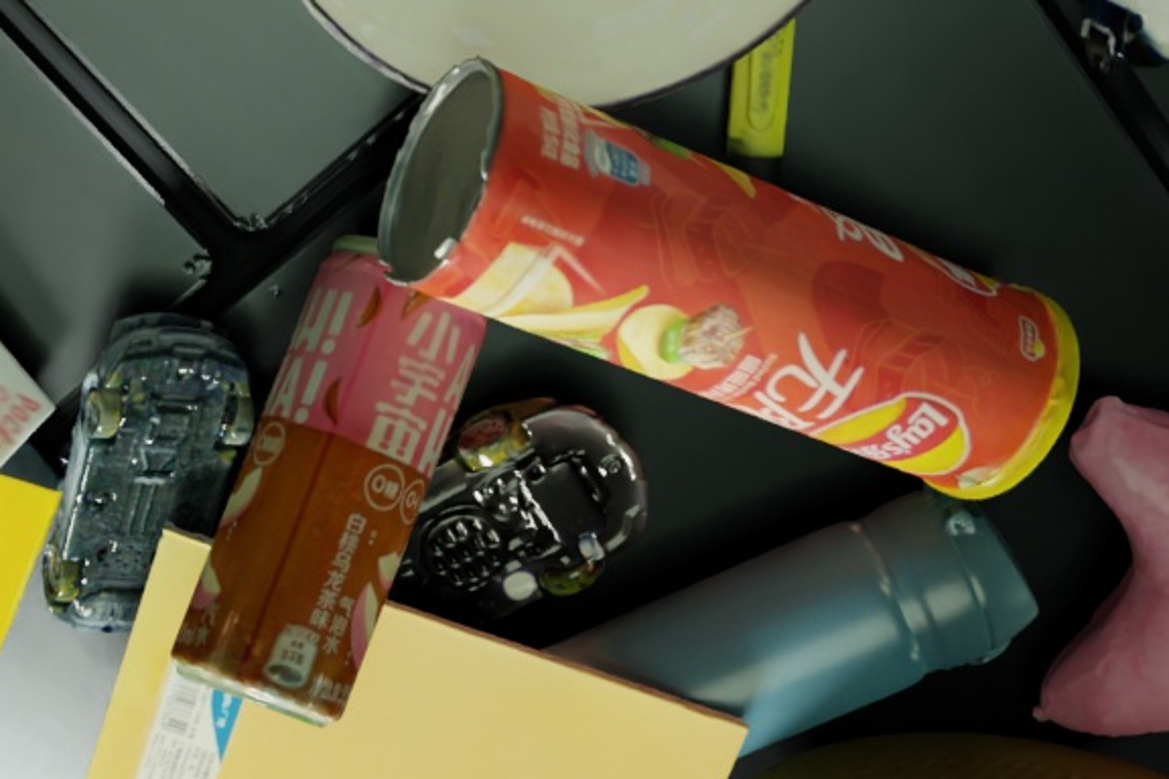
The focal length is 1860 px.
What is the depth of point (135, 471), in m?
0.611
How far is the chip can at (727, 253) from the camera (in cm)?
57.1
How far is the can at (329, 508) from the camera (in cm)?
58.6
